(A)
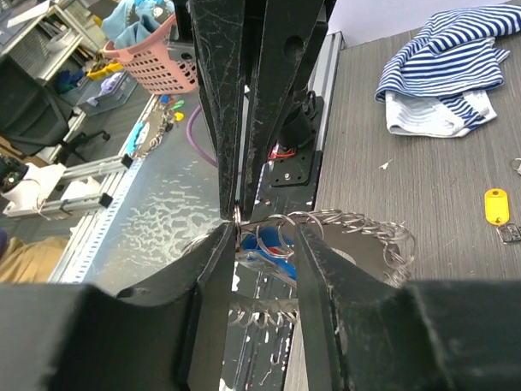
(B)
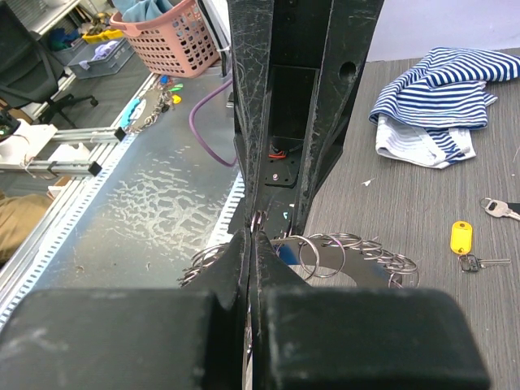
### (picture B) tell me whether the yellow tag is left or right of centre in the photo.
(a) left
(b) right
(b)

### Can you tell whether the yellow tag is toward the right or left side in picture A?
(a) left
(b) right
(b)

